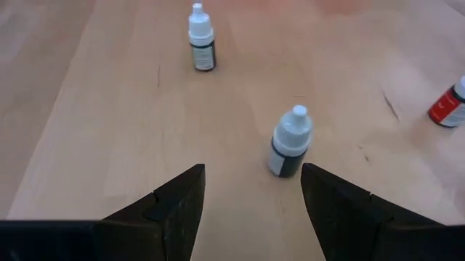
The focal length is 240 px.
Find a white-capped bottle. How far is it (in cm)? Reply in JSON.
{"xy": [291, 140], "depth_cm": 11.0}
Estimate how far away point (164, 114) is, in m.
0.163
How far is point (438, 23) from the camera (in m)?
0.231
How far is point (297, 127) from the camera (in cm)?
10.7
